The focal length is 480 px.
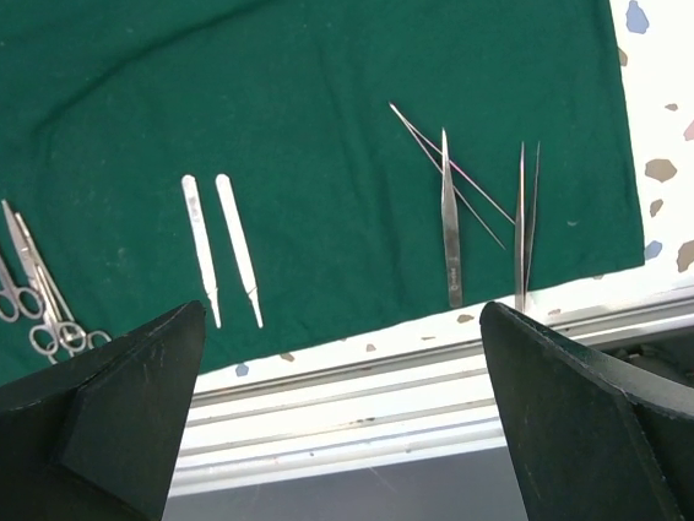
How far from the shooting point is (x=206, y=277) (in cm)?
38.2

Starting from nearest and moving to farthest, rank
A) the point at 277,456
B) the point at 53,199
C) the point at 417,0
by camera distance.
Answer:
the point at 417,0 → the point at 53,199 → the point at 277,456

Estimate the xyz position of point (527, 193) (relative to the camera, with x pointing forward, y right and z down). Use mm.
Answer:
(334, 126, -47)

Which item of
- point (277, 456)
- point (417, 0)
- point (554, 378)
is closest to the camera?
point (554, 378)

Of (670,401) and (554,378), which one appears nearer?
(670,401)

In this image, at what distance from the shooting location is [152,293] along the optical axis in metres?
0.39

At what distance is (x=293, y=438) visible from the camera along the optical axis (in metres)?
0.42

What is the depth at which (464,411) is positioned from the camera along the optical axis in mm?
397

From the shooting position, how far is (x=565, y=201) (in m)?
0.33

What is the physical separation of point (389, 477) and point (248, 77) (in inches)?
13.65

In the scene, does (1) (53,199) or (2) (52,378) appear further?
(1) (53,199)

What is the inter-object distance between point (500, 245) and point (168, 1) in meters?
0.28

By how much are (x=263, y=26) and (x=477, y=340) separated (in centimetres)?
27.6

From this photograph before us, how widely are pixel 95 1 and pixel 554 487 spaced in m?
0.38

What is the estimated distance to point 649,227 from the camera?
13.24 inches

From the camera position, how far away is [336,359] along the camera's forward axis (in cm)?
39.6

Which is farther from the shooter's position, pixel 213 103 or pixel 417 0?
pixel 213 103

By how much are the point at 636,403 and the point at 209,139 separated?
329 millimetres

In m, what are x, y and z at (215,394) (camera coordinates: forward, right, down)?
(0.419, -0.115, 0.116)

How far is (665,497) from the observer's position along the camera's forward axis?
6.6cm

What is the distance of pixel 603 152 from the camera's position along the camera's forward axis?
1.052ft

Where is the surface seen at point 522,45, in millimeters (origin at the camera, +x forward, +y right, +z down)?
(306, 113, -138)
